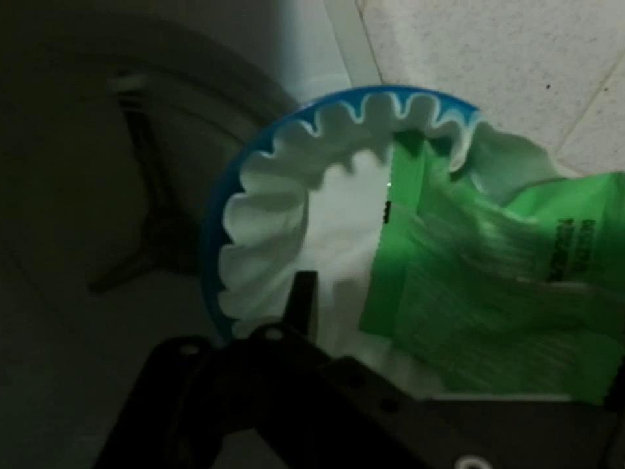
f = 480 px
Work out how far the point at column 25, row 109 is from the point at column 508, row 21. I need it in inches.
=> 9.1 inches
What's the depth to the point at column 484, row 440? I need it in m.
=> 0.081 metres
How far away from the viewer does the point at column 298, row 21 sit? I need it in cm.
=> 17.9 centimetres
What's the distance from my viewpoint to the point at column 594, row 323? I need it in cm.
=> 13.7 centimetres
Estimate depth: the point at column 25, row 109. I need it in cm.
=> 24.6 centimetres
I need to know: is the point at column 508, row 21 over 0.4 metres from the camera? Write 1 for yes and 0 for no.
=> 0
